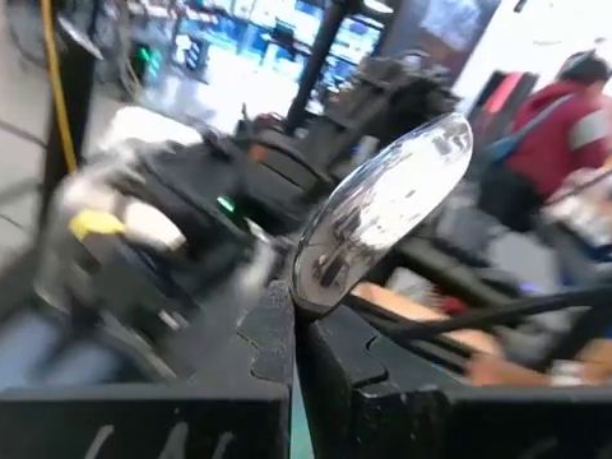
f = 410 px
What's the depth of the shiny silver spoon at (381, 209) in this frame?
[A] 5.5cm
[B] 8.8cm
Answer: [B]
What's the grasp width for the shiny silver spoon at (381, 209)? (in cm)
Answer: 1.8cm
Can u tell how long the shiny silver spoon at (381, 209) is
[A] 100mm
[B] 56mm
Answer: [B]
